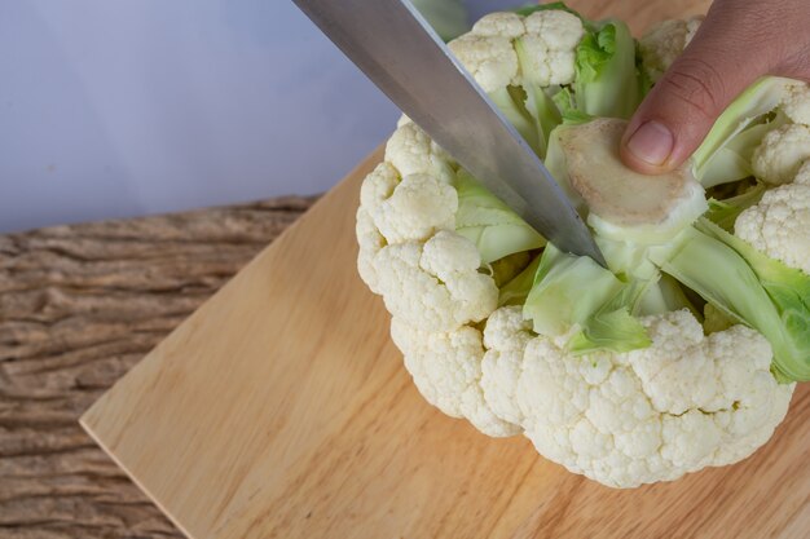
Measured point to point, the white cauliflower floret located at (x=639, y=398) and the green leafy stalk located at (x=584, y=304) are 0.042 m apart.
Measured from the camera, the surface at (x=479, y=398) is 0.656 m away.
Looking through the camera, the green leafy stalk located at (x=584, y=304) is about 0.621 m away.
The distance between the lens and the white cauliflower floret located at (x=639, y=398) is 0.617 m.
